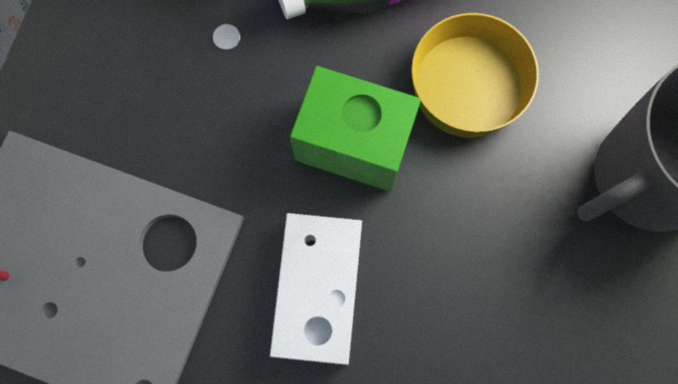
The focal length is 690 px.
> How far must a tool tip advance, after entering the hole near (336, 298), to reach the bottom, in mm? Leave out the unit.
3
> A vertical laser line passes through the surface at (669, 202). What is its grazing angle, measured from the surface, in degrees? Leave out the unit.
3
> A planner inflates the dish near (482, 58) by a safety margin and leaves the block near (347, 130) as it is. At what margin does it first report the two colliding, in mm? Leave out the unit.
7
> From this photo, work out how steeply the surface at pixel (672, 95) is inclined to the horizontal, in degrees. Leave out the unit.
86
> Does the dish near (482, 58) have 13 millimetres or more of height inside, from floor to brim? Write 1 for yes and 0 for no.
1
